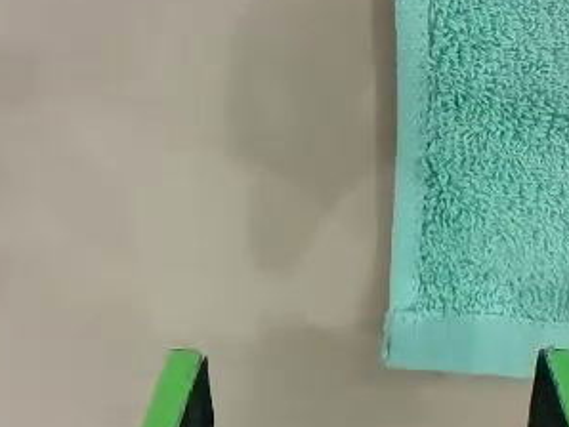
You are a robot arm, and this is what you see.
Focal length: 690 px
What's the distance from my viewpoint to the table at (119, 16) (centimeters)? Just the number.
15.7

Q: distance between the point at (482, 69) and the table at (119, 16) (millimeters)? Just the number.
85

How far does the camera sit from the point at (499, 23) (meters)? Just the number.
0.144

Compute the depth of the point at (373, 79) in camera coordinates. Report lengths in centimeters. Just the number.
15.3

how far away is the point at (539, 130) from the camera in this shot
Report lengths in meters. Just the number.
0.150

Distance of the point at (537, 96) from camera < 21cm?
Yes.

